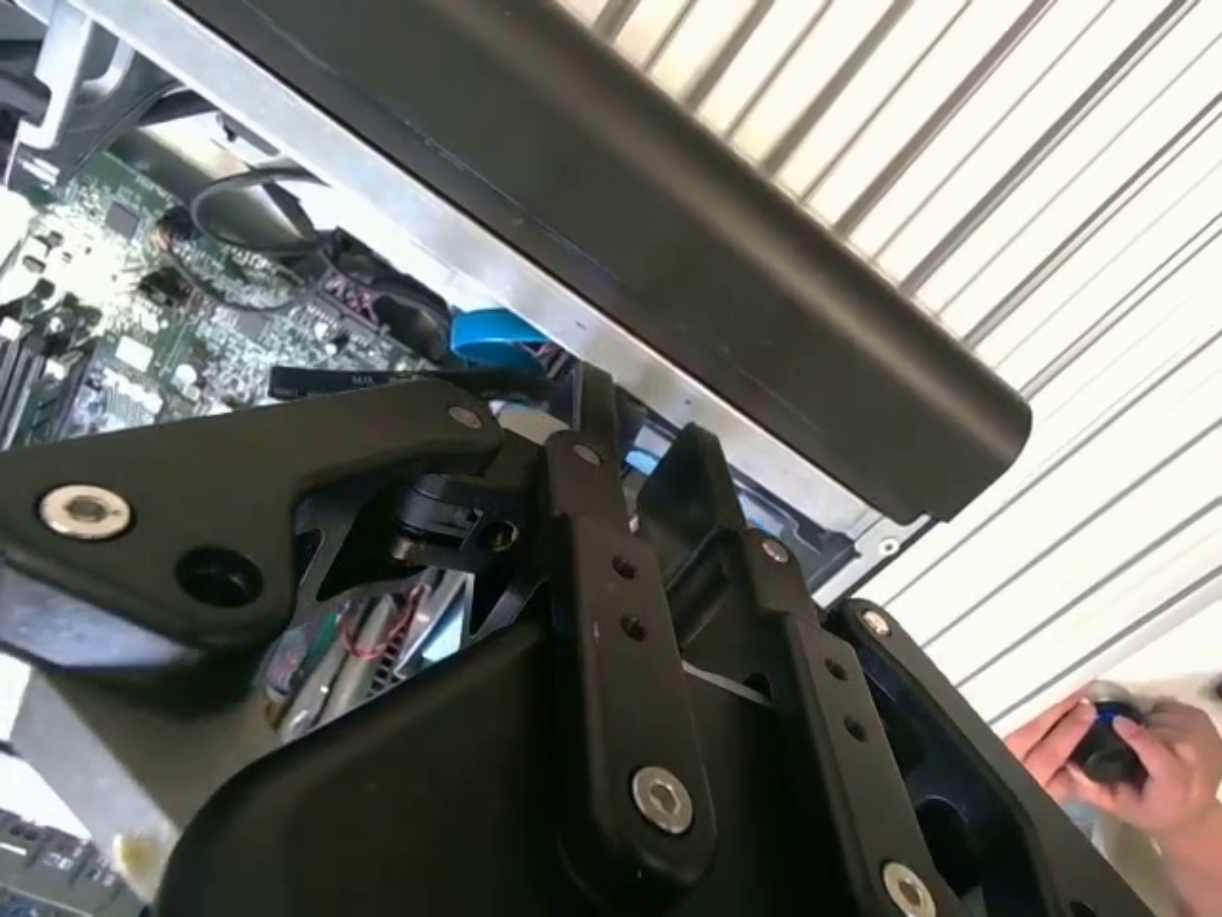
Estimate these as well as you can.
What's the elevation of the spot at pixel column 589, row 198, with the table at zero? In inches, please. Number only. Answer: 6.7
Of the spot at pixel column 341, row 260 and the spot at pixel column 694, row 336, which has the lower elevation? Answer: spot at pixel column 341, row 260
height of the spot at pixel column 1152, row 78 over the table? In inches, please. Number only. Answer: 0.0
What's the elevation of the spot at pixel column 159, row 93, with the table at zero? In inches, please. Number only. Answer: 4.5
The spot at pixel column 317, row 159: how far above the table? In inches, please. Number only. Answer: 6.6
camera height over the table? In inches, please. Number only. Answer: 12.4
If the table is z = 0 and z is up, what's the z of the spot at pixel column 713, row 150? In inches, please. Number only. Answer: 6.4
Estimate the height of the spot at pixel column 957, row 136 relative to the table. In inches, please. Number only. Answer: 0.0
